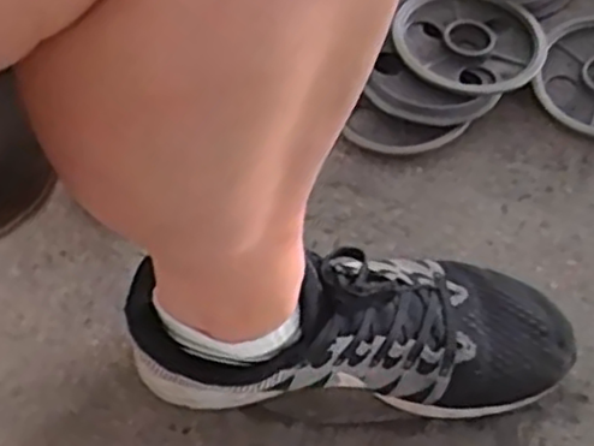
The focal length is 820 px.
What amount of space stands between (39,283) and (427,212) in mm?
300

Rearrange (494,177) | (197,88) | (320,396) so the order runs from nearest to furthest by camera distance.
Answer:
1. (197,88)
2. (320,396)
3. (494,177)

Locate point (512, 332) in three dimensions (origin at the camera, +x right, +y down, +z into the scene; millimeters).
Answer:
(138, 70, 512)

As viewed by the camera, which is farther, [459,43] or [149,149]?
[459,43]

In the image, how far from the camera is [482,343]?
19.91 inches

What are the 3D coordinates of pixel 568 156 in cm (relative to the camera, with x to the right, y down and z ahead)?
(21.5, -5.3, 63.5)

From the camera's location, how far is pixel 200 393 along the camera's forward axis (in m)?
0.547

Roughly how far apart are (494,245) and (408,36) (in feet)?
0.661

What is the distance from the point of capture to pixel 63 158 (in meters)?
0.283

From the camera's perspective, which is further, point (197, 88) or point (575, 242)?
point (575, 242)

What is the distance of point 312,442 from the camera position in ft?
1.786

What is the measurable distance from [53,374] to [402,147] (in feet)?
1.009

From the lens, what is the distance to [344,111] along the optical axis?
0.310m

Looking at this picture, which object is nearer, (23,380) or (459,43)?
(23,380)

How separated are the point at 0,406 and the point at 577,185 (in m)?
0.455

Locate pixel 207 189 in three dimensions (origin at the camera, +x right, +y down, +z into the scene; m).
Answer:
(-0.029, -0.011, 0.270)

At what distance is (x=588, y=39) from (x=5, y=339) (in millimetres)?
522

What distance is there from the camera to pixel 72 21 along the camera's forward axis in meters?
0.213

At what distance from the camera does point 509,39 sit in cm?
68.4

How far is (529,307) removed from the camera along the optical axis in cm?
52.4

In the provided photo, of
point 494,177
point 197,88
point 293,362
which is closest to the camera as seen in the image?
point 197,88

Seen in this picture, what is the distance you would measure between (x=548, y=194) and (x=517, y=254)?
0.205ft

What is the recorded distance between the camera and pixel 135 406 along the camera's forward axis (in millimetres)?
576
